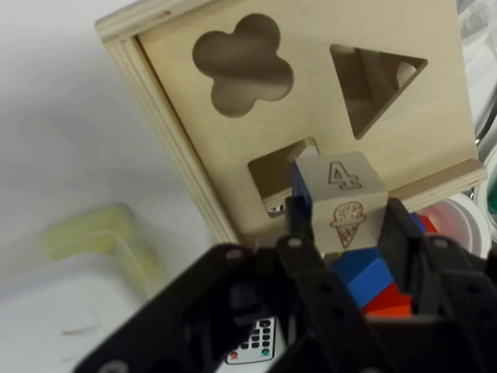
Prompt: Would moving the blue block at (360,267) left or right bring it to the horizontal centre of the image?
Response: Left.

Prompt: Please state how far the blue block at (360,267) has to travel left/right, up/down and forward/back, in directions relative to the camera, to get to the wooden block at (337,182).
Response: Left: 1.8 inches; up: 2.6 inches; back: 6.3 inches.

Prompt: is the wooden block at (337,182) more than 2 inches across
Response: No.

